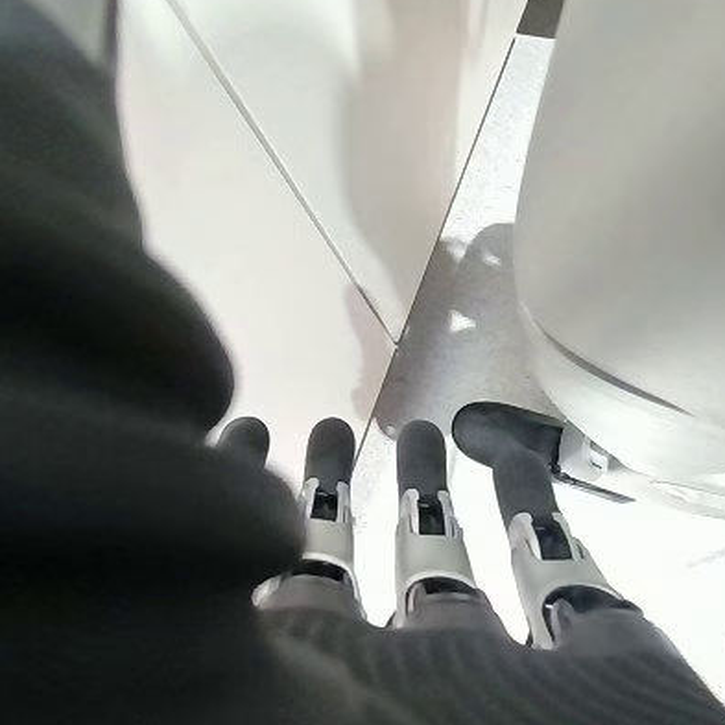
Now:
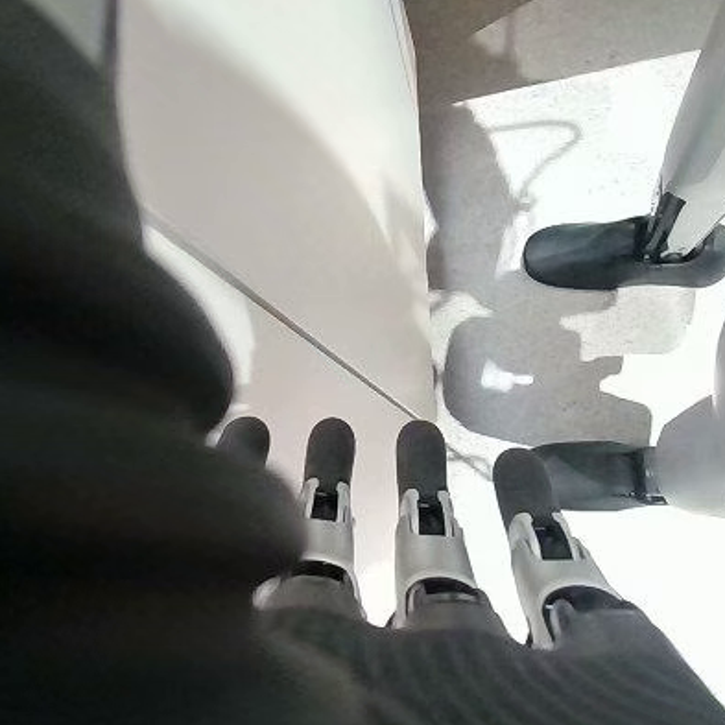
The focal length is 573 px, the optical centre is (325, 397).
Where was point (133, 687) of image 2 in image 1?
on the gripper
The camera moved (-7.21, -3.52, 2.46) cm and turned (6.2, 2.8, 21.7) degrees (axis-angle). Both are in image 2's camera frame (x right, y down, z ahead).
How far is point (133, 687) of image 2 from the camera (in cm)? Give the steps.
In image 1: it moves with the camera, so can't triangulate
Depth by eye: about 5.0 cm
